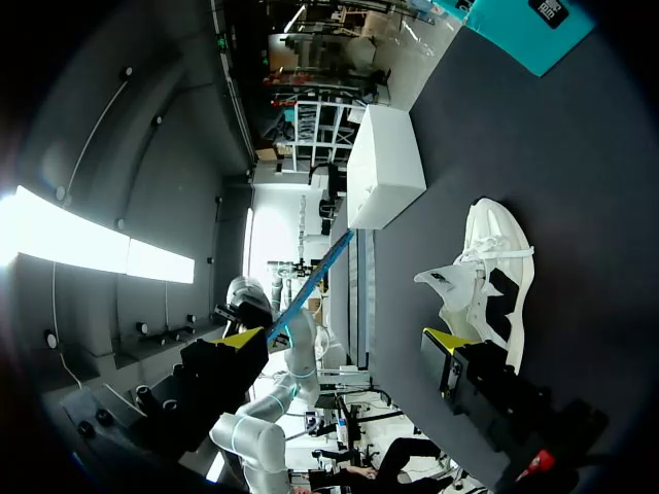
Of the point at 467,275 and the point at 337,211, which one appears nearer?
the point at 467,275

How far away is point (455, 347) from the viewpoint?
0.081 meters

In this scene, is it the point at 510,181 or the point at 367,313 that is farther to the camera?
the point at 367,313

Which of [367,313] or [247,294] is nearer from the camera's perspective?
[247,294]

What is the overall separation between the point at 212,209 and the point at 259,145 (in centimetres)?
184.0

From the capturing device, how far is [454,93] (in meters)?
0.349

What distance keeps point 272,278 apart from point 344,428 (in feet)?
4.934

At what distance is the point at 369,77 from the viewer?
2.763 meters

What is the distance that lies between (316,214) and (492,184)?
15.896 ft

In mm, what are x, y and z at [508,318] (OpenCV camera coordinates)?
(220, 88, 221)

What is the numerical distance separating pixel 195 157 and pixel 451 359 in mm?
4545

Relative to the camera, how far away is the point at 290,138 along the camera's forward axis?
3.719m

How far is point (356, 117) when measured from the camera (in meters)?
2.976

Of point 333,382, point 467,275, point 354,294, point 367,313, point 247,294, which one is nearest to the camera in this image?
point 467,275

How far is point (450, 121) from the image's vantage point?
0.390m

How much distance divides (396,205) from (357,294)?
0.778 m

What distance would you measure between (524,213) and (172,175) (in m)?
3.966

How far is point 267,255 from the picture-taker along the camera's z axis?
4820mm

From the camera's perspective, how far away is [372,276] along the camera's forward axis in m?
1.002

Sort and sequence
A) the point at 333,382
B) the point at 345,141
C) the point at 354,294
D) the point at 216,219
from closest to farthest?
the point at 354,294, the point at 333,382, the point at 345,141, the point at 216,219

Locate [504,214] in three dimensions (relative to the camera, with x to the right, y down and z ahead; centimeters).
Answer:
(22.6, -5.5, 24.3)

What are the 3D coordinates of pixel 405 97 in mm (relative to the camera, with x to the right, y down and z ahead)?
(773, -2004, 2172)

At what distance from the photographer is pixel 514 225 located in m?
0.234
